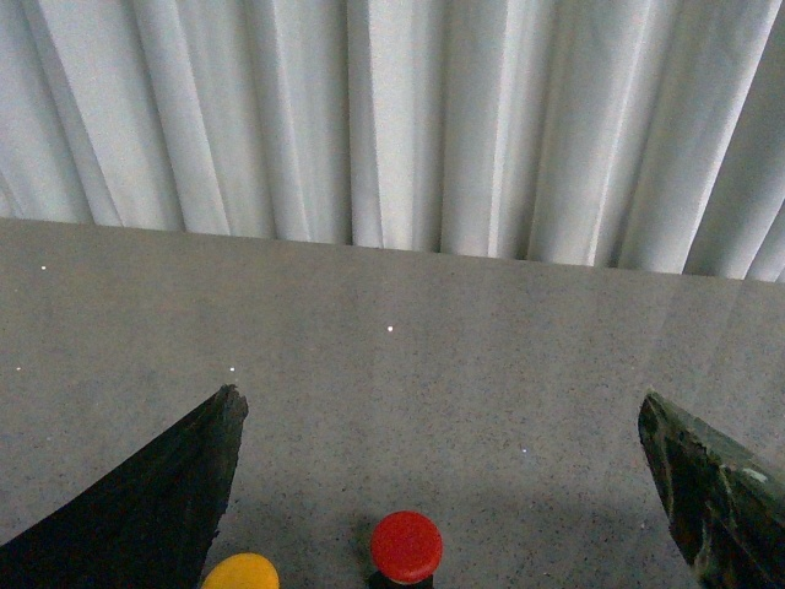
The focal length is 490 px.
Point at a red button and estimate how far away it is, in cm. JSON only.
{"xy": [405, 546], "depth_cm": 25.0}
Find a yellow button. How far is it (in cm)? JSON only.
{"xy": [241, 572], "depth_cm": 24.1}
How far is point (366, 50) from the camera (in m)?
0.55
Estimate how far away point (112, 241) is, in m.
0.74
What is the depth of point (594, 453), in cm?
38.9
